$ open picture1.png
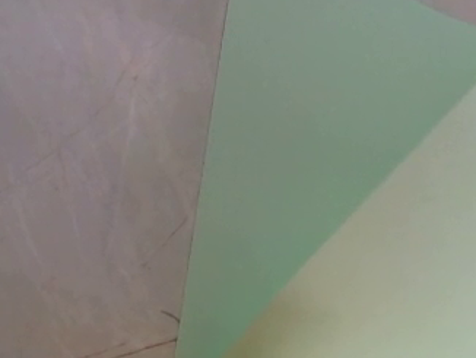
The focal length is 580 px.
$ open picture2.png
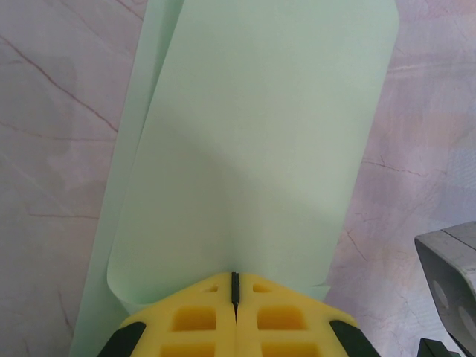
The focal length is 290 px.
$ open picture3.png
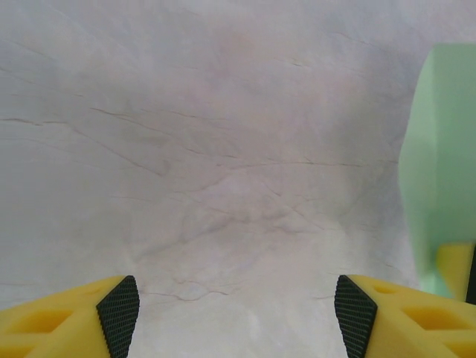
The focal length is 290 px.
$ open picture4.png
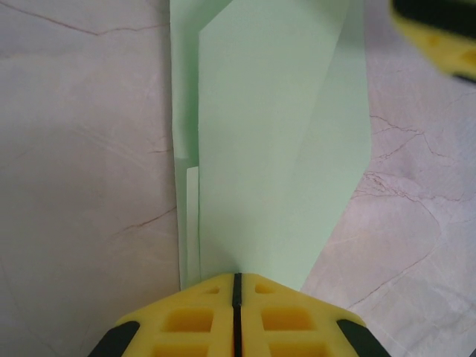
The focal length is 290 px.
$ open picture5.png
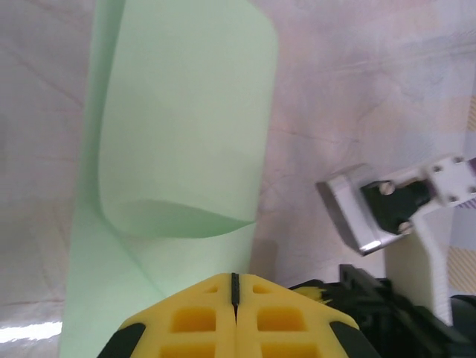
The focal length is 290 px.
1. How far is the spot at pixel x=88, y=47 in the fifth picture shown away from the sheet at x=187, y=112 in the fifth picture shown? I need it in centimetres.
Measured in 3D, the distance from the spot at pixel x=88, y=47 in the fifth picture shown to the sheet at x=187, y=112 in the fifth picture shown is 4.6 cm.
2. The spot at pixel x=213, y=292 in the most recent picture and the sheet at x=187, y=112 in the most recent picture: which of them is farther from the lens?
In terms of distance to the camera, between the spot at pixel x=213, y=292 in the most recent picture and the sheet at x=187, y=112 in the most recent picture the larger belongs to the sheet at x=187, y=112 in the most recent picture.
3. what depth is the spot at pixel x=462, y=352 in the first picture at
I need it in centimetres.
The photo places the spot at pixel x=462, y=352 in the first picture at a depth of 12.7 cm.
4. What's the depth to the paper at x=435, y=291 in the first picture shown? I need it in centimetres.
The photo places the paper at x=435, y=291 in the first picture shown at a depth of 11.7 cm.
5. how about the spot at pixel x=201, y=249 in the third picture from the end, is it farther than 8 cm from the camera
yes
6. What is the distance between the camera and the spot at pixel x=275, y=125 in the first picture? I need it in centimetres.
The depth of the spot at pixel x=275, y=125 in the first picture is 8.9 cm.
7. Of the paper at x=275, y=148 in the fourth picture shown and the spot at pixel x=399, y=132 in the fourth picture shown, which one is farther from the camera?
Given the spot at pixel x=399, y=132 in the fourth picture shown and the paper at x=275, y=148 in the fourth picture shown, the farther one from the lens is the spot at pixel x=399, y=132 in the fourth picture shown.
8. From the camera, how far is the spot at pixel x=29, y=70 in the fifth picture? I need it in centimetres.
Looking through the camera, the spot at pixel x=29, y=70 in the fifth picture is about 9.3 cm away.
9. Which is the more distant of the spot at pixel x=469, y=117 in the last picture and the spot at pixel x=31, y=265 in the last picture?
Of the pair the spot at pixel x=469, y=117 in the last picture and the spot at pixel x=31, y=265 in the last picture, the one farther out is the spot at pixel x=469, y=117 in the last picture.
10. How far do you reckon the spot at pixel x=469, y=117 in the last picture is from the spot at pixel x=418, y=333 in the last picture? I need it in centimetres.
distance from the spot at pixel x=469, y=117 in the last picture to the spot at pixel x=418, y=333 in the last picture is roughly 67.6 cm
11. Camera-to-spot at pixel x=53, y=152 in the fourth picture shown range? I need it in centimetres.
Looking through the camera, the spot at pixel x=53, y=152 in the fourth picture shown is about 6.7 cm away.
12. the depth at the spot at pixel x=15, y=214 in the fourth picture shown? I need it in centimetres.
The distance between the camera and the spot at pixel x=15, y=214 in the fourth picture shown comes out to 6.4 cm.
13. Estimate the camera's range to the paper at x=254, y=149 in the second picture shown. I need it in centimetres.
The distance from the camera to the paper at x=254, y=149 in the second picture shown is 9.0 cm.
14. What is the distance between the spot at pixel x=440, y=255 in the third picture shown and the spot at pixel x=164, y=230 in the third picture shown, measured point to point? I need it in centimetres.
The direct distance between the spot at pixel x=440, y=255 in the third picture shown and the spot at pixel x=164, y=230 in the third picture shown works out to 17.2 cm.
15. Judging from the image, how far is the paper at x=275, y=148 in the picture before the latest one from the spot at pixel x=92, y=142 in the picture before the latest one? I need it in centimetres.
Going straight from the paper at x=275, y=148 in the picture before the latest one to the spot at pixel x=92, y=142 in the picture before the latest one covers 5.8 cm.
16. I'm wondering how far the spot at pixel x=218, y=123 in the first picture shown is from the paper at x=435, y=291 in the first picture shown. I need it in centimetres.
The straight-line distance between the paper at x=435, y=291 in the first picture shown and the spot at pixel x=218, y=123 in the first picture shown is 6.3 cm.
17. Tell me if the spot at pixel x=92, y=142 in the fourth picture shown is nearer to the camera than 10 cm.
yes
